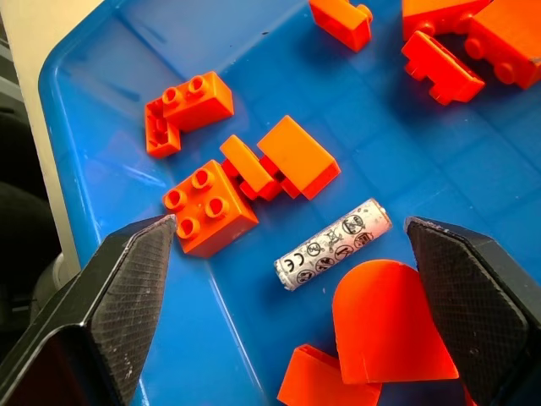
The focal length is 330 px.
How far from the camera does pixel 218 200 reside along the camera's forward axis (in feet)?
0.47

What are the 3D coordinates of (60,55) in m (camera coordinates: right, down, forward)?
(-0.098, -0.070, 0.157)

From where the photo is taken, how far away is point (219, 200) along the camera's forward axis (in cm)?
14.5

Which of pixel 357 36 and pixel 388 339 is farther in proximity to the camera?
pixel 357 36

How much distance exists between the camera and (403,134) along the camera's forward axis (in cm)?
14.2

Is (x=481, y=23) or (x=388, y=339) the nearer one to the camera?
(x=388, y=339)

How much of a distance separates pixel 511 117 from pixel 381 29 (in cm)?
7.1

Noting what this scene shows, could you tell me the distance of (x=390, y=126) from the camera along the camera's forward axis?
146 mm

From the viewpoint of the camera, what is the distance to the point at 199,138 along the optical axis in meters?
0.18

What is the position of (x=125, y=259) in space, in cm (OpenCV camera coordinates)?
(-2.9, 1.2, 6.8)

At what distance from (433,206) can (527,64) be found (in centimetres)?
5.9

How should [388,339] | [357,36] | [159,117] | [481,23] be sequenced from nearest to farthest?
[388,339], [481,23], [357,36], [159,117]

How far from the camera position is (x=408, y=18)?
13.7 centimetres

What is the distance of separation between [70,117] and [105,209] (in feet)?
0.17

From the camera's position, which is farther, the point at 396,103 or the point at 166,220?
the point at 396,103

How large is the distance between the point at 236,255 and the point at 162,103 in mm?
93

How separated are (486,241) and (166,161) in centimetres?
15.9

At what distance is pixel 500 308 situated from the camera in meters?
0.06

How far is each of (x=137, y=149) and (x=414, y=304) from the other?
0.479ft

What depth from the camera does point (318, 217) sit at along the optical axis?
0.482 feet

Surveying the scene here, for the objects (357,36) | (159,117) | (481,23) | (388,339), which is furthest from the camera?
(159,117)

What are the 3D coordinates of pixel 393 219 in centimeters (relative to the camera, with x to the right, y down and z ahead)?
(5.2, 0.7, 13.5)

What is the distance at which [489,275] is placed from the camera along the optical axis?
6.5 centimetres
